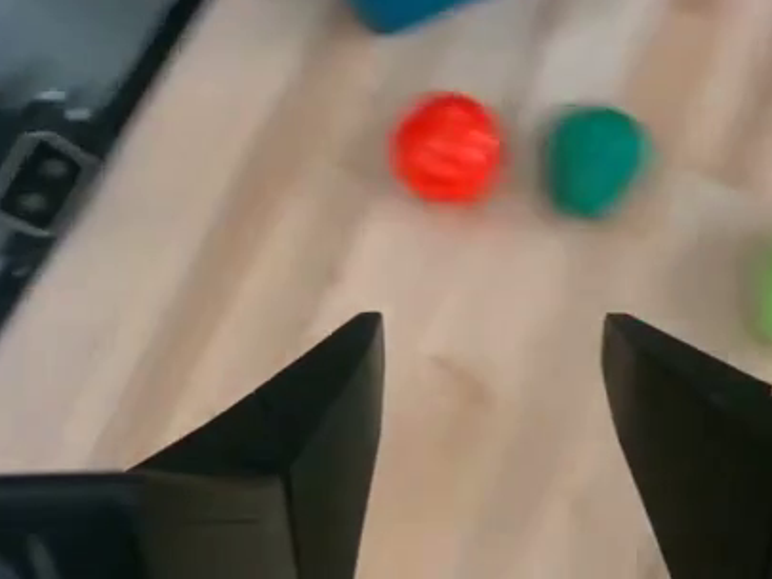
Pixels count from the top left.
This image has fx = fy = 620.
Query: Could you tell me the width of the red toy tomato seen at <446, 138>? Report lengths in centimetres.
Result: Approx. 5.1 cm
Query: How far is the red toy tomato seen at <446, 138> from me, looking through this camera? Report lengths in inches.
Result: Approx. 11.2 in
